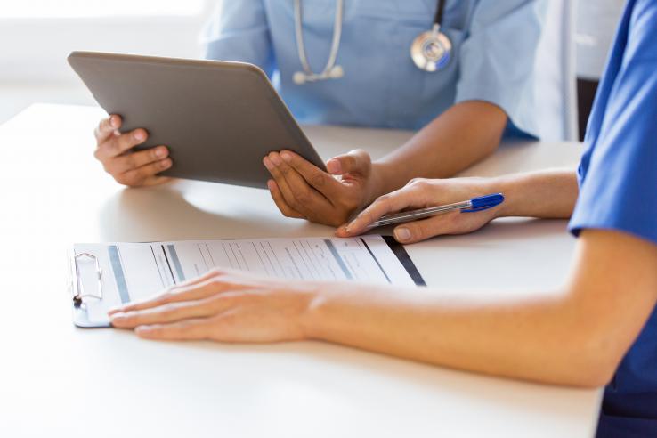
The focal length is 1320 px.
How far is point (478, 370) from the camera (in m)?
1.021
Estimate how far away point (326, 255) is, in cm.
119.9
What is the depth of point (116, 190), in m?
1.399
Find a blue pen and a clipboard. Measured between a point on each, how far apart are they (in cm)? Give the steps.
Blue pen: at (442, 209), depth ≈ 125.5 cm
Clipboard: at (182, 264), depth ≈ 117.4 cm
Gap in the image plane ≈ 24.4 cm
Depth gap = 125.5 - 117.4 = 8.1 cm
Distance = √(gap in the image plane² + depth gap²) = √(24.4² + 8.1²) = 25.7 cm
